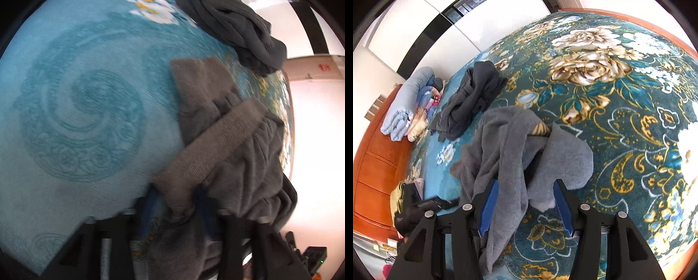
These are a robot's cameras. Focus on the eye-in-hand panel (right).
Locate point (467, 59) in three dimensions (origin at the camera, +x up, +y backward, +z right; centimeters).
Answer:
(112.0, -129.2, -73.0)

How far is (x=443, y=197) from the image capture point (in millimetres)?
365

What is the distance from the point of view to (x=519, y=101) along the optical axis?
0.345 m

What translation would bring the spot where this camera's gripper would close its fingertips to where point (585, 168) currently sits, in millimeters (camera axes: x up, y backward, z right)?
(10, -28, 75)

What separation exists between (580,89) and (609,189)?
21.3 centimetres

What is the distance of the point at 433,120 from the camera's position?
0.652 metres

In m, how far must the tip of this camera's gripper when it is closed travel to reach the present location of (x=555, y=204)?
0.088

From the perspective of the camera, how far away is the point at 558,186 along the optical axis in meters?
0.102

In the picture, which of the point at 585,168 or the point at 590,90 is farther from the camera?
the point at 590,90

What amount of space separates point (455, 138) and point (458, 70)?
57.52 inches

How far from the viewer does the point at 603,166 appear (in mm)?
170

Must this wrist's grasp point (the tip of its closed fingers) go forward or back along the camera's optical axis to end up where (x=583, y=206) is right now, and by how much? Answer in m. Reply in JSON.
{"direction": "back", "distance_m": 0.055}

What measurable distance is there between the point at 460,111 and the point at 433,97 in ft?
3.214

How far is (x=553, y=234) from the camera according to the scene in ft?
0.548

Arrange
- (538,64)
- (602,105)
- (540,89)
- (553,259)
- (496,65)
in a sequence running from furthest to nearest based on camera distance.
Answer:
(496,65), (538,64), (540,89), (602,105), (553,259)

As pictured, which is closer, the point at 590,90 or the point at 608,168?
the point at 608,168

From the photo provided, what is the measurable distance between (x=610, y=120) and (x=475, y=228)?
0.766 ft

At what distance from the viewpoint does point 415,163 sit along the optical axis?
0.743 metres

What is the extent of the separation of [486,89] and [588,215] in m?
0.433

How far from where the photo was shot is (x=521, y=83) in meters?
0.379

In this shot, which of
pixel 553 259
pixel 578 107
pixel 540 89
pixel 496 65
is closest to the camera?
pixel 553 259

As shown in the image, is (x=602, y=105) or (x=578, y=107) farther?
(x=578, y=107)

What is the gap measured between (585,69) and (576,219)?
33.7 cm

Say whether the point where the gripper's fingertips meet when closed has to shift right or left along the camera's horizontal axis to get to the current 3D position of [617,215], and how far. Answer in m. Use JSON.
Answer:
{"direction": "right", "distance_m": 0.058}

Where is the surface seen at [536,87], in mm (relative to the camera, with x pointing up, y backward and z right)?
(164, -331, 32)

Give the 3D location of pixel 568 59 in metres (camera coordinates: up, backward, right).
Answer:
(0.266, -0.318, 0.129)

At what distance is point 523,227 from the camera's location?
195 millimetres
